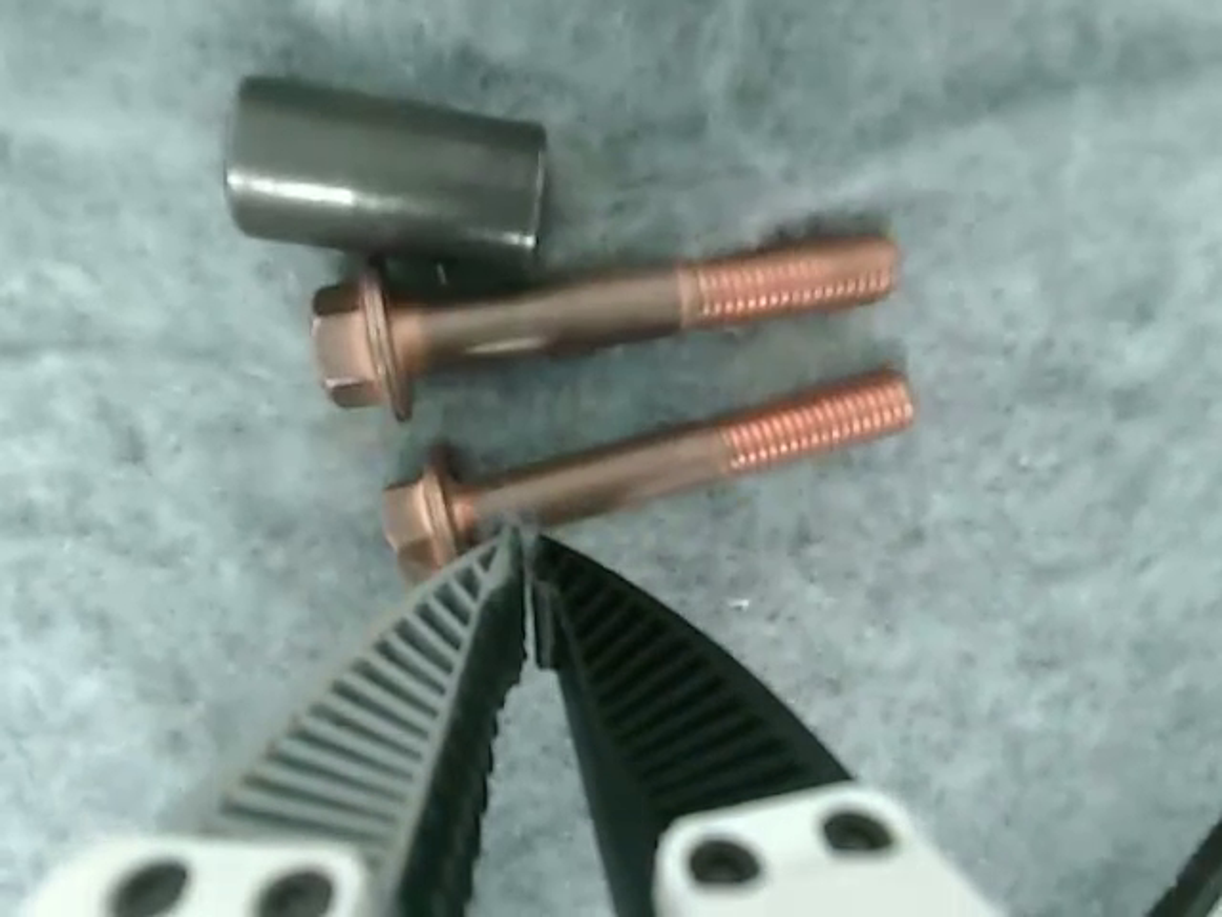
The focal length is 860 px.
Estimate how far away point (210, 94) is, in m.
0.120
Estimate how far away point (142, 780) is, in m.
0.158
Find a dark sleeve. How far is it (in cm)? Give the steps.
Position in the image: (384, 170)
Opposite edges: (225, 150), (540, 202)
Size in the image = sqrt((540 - 225)^2 + (202 - 150)^2) = 319 px
Actual size ≈ 4.1 cm
Depth = focal length * actual size / size in the image = 860 * 4.1 / 319 = 11.1 cm
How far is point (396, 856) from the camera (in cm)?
7.7
